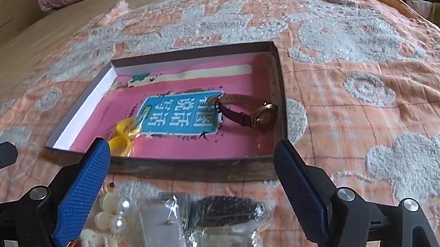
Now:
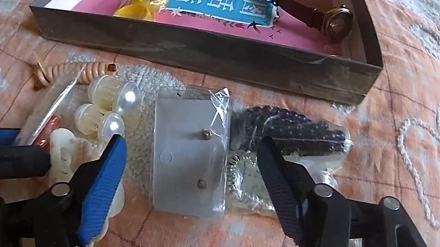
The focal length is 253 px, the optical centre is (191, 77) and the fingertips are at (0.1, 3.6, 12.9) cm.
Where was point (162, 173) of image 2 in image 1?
out of view
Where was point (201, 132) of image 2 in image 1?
[166, 222]
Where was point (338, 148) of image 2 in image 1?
[253, 217]
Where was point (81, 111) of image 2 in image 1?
[98, 217]
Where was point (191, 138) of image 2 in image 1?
[162, 225]
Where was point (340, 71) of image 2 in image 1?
[255, 164]
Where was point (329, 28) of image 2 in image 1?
[257, 123]
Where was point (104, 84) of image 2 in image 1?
[109, 199]
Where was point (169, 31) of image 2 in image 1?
[141, 161]
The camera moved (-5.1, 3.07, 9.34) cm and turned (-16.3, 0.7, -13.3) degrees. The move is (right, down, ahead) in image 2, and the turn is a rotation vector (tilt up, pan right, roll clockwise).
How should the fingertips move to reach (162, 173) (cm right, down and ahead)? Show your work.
Match in image 1: out of view, so can't triangulate
Estimated depth ~ 12.9 cm
Right of the camera ~ -1.6 cm
Down from the camera ~ 5.2 cm
Offset = (right, down, depth) - fingertips = (-1.6, 5.2, 12.9) - (0.1, 3.6, 12.9) = (-1.7, 1.6, 0.0) cm
Is that point where the fingertips would close? maybe
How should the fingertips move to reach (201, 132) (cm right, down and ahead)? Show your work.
Match in image 1: (166, 222)
Lens distortion: too large to triangulate
Estimated depth ~ 12.6 cm
Right of the camera = (x - centre x) * depth / focal length = (201 - 191) * 12.6 / 253 = 0.5 cm
Down from the camera = (y - centre y) * depth / focal length = (132 - 77) * 12.6 / 253 = 2.7 cm
Offset = (right, down, depth) - fingertips = (0.5, 2.7, 12.6) - (0.1, 3.6, 12.9) = (0.4, -0.9, -0.3) cm
Is that point where the fingertips would close? yes
